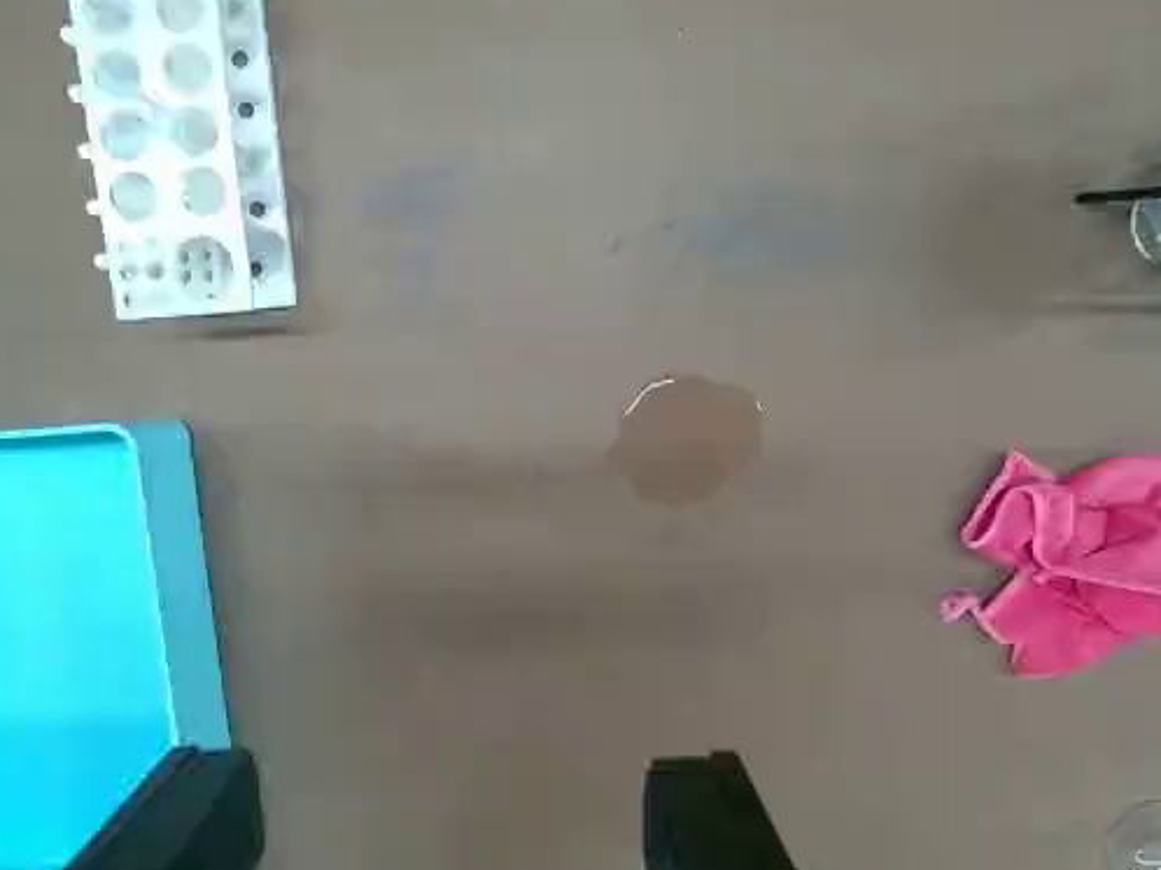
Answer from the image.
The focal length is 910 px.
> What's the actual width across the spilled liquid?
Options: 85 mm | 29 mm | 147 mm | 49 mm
85 mm
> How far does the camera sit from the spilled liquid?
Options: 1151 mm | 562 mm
562 mm
